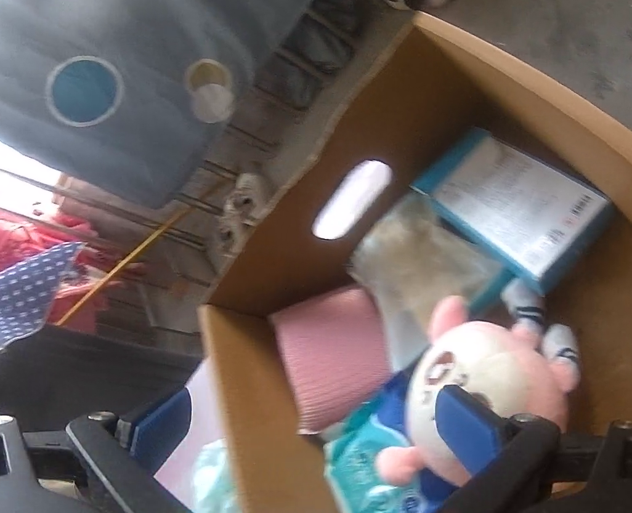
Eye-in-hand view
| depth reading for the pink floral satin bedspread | No pink floral satin bedspread in view. |
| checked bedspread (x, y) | Not in frame. |
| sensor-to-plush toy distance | 214 mm. |
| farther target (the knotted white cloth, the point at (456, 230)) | Not visible. |
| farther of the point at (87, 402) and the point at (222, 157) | The point at (222, 157). |
